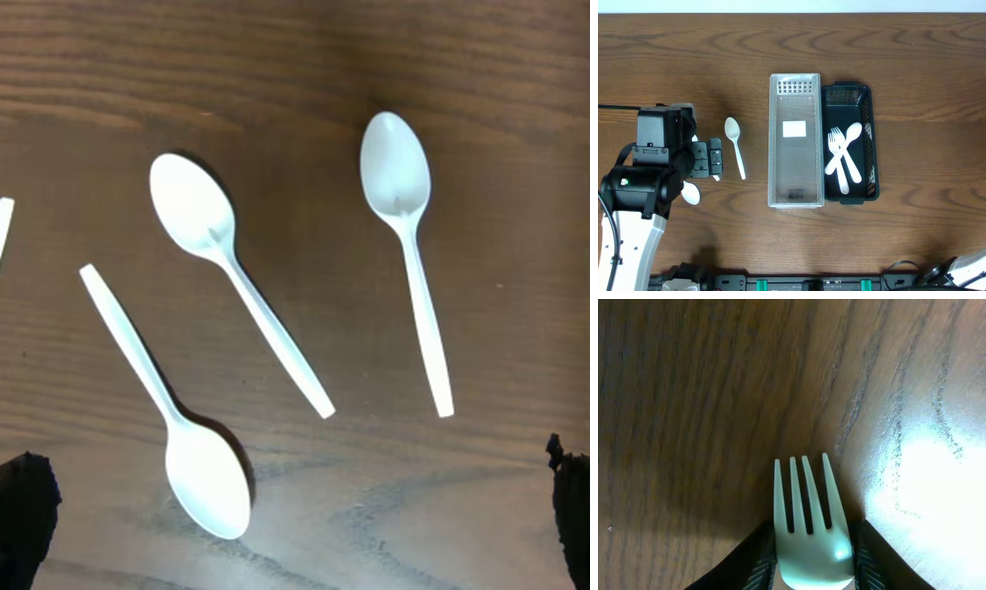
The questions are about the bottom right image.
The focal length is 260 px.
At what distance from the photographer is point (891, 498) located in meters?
0.085

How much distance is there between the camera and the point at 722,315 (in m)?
0.069

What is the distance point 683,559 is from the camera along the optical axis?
0.339 ft

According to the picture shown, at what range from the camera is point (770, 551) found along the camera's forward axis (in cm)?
8.2

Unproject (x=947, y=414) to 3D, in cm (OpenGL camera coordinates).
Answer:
(4.5, 0.9, -7.2)

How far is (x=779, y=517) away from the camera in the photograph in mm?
83

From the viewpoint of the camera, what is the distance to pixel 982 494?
8.1 centimetres

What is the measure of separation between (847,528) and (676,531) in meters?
0.062

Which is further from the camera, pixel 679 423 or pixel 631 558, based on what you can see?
pixel 631 558

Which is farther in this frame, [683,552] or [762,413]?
[683,552]

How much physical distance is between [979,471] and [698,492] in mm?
92

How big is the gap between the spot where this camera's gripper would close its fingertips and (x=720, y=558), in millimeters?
37

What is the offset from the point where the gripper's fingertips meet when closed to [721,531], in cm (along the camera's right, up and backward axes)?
(-3.3, 0.3, -0.2)

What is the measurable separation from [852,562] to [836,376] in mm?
58

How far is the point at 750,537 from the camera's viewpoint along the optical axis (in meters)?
0.081

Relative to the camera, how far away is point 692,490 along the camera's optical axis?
0.091 metres

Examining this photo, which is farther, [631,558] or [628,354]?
[631,558]

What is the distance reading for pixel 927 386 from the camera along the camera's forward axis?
0.070 meters

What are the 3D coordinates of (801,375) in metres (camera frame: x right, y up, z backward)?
(0.003, 0.019, -0.072)

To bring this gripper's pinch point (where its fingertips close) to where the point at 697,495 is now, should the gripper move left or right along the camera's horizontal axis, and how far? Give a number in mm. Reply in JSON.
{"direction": "left", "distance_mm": 40}

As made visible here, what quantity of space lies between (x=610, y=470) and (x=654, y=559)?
0.127 feet

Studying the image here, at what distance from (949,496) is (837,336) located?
0.063 m

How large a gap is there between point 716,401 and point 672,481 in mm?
32

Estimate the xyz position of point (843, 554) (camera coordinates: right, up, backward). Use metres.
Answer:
(0.016, -0.034, -0.081)

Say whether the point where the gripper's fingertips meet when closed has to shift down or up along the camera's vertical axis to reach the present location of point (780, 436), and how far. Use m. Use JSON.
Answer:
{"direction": "up", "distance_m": 0.037}
